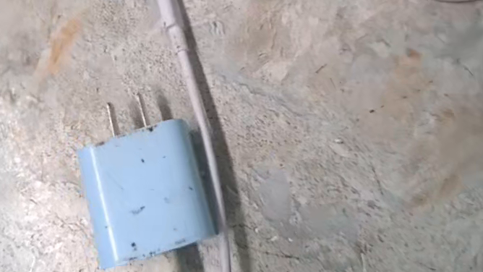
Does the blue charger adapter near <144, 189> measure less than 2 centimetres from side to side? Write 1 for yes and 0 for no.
0
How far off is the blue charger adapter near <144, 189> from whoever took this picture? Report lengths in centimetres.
~17.7 centimetres
